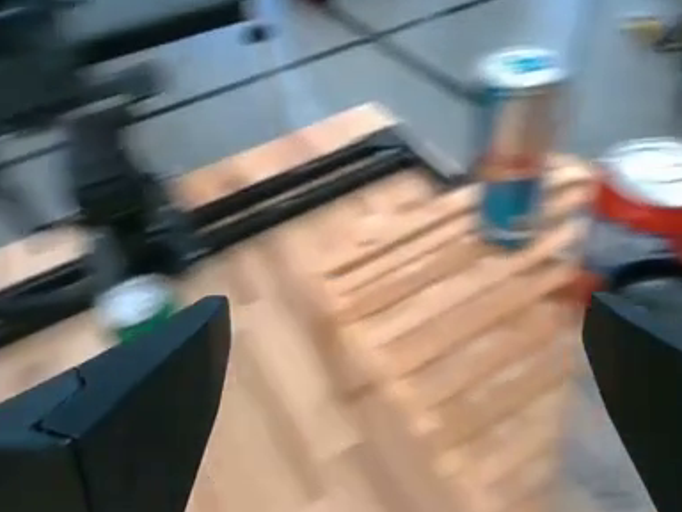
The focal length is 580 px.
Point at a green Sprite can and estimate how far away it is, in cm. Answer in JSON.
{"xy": [137, 304], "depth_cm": 48.8}
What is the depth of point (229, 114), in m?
2.579
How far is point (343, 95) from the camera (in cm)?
262.3
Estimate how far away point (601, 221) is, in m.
0.295
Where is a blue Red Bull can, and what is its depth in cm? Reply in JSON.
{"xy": [519, 70], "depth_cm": 35.4}
